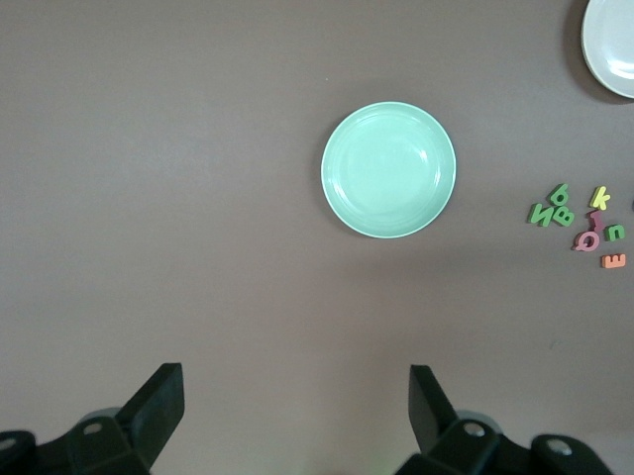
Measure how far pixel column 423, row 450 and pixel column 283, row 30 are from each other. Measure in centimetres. Approx. 58.2 cm.
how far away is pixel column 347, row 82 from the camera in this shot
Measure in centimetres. Approx. 57.1 cm.
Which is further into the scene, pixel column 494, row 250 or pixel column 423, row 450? Pixel column 494, row 250.
